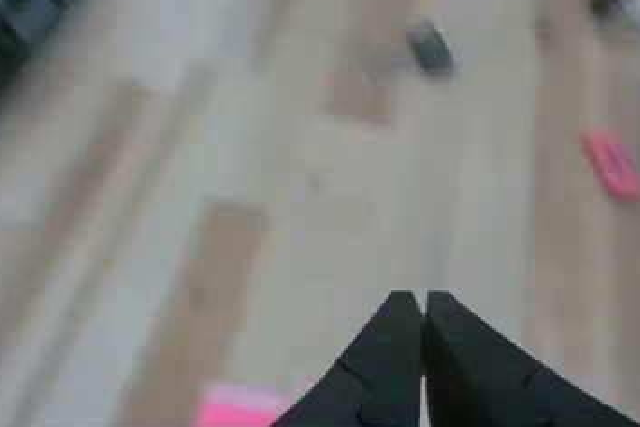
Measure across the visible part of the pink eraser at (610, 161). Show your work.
Physical size ≈ 4.9 cm
Opposite edges: (595, 130), (630, 201)
Size in pixels = √((630 − 595)² + (201 − 130)²) = 79 px
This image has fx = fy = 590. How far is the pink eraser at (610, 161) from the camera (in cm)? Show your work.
Distance from the camera = focal length × physical size / size in pixels = 590 × 4.9 / 79 = 36.6 cm
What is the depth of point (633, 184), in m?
0.341
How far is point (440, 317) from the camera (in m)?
0.092
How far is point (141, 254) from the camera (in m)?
0.307
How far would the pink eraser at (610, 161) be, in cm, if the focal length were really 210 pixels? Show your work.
Distance from the camera = focal length × physical size / size in pixels = 210 × 4.9 / 79 = 13.0 cm
